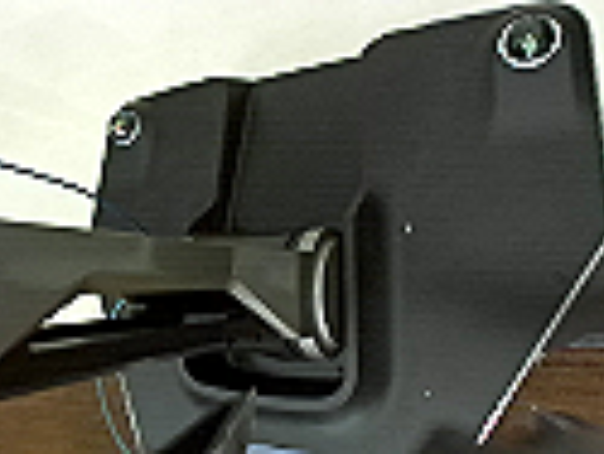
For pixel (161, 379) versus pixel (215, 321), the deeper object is pixel (161, 379).
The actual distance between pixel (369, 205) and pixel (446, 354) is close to 16.0 cm.
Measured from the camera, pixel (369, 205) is 44.2 cm away.
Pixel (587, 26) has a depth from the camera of 39.9 cm.
